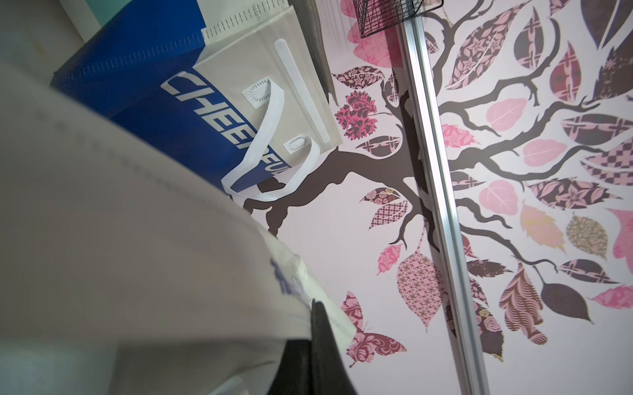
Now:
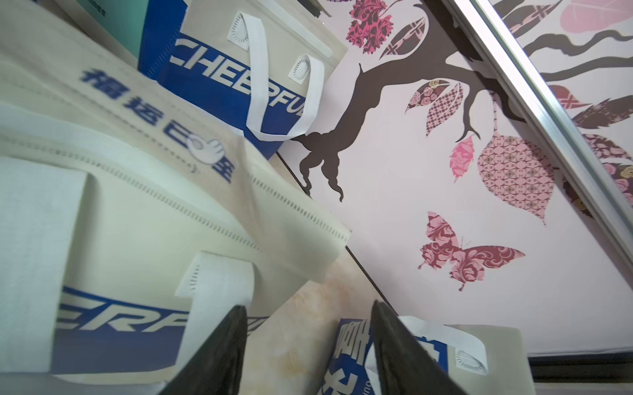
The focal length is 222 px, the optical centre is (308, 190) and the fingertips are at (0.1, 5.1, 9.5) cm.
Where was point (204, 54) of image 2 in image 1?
[207, 94]
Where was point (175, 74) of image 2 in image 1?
[159, 100]
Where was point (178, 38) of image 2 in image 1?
[186, 71]
